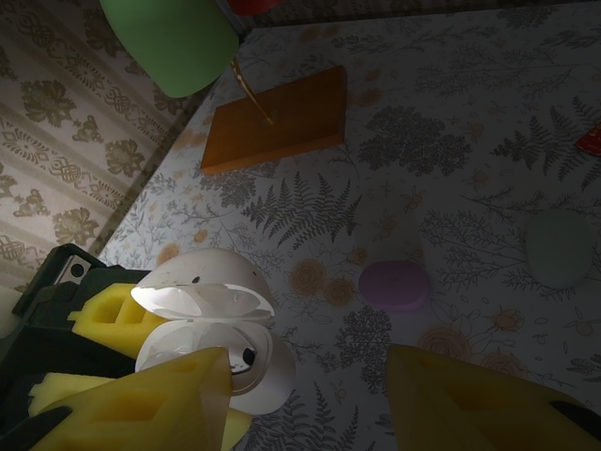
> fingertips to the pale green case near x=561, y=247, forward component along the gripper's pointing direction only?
0.162 m.
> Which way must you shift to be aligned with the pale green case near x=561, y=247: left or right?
Right.
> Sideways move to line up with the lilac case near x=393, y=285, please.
0.076 m to the right.
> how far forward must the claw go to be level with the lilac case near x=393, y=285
0.187 m.
